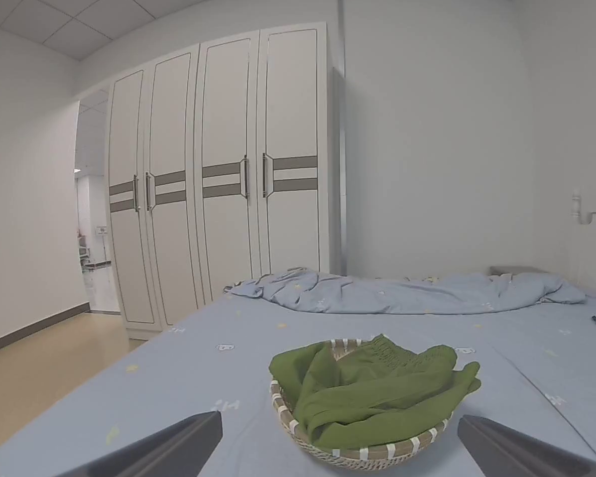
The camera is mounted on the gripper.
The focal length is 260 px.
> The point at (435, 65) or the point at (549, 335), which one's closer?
The point at (549, 335).
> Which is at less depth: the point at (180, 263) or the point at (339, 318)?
The point at (339, 318).
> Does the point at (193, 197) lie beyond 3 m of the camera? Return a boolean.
False
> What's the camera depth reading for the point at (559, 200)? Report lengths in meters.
About 1.25 m.
